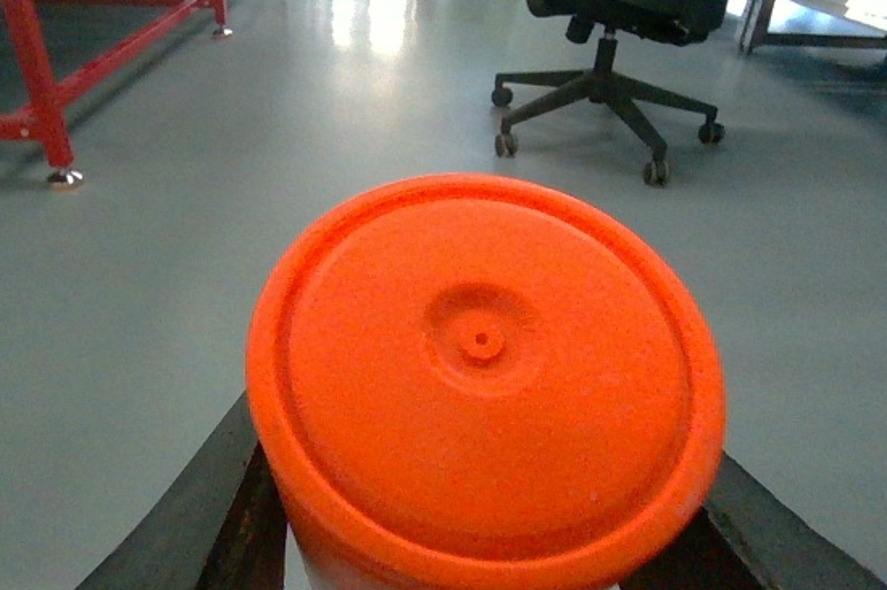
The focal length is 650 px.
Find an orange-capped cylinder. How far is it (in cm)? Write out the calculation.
Pixel: (486, 374)
Endpoints: (247, 394), (723, 394)
Span in pixels = 723 - 247 = 476 px
Physical span: about 4.7 cm
Distance from the camera = focal length * physical span / span in pixels = 650 * 4.7 / 476 = 6.4 cm
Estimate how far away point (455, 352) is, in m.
0.065
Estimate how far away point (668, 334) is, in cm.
6.5
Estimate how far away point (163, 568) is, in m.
0.061
